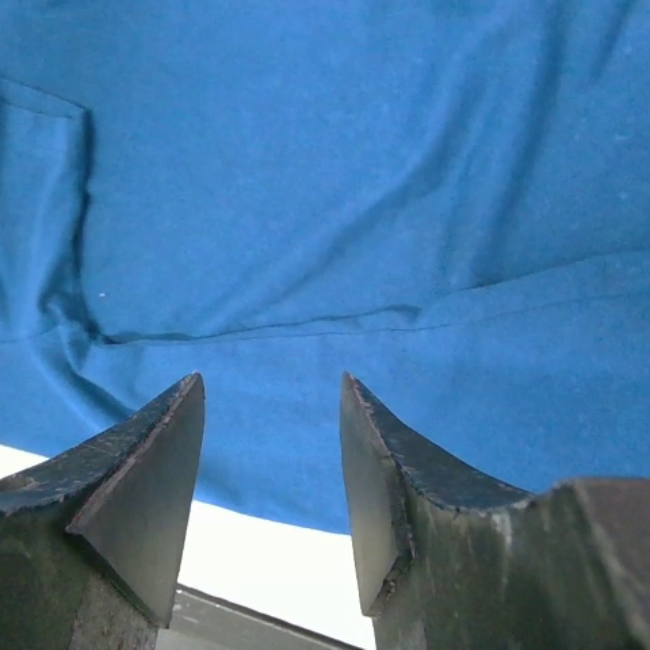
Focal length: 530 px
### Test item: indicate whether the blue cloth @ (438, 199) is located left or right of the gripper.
Right

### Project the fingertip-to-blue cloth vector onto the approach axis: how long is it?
0.115 m

